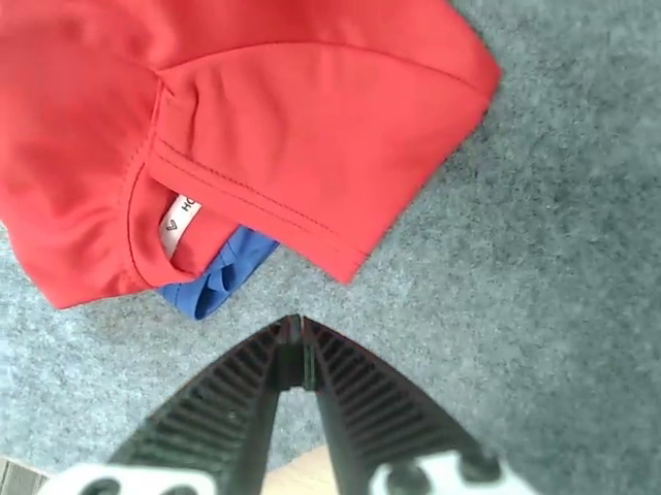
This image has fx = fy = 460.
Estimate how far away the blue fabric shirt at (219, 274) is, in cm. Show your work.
Actual size ≈ 5.3 cm
Edges: (177, 306), (267, 238)
Size in the image = √((267 - 177)² + (306 - 238)²) = 113 px
Depth = focal length · actual size / size in the image = 460 · 5.3 / 113 = 21.6 cm
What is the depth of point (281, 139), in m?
0.184
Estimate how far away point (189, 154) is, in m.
0.171
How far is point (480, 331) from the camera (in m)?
0.220
